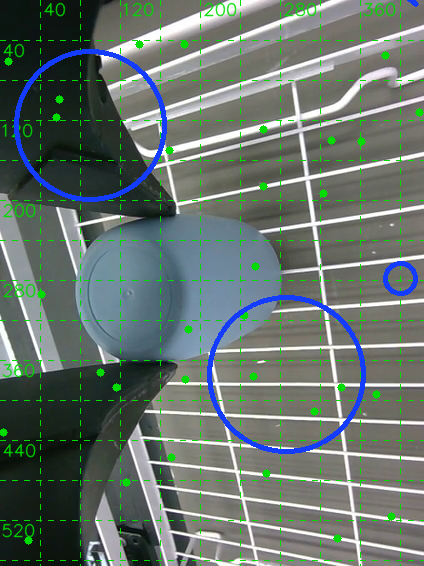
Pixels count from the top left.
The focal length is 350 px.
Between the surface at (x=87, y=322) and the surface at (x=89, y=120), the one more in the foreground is the surface at (x=89, y=120).
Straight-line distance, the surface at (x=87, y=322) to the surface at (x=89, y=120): 8.8 centimetres.
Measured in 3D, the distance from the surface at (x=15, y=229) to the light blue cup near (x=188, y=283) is 14.7 centimetres.
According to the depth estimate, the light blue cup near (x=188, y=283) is 12.1 centimetres from the camera.
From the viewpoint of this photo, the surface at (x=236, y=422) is 31.3 centimetres away.
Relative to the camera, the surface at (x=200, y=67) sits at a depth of 23.9 centimetres.
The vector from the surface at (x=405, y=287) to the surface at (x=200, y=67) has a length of 20.9 centimetres.
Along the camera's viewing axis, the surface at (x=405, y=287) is 23.5 centimetres out.
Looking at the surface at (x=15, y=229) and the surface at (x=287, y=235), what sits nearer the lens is the surface at (x=15, y=229).
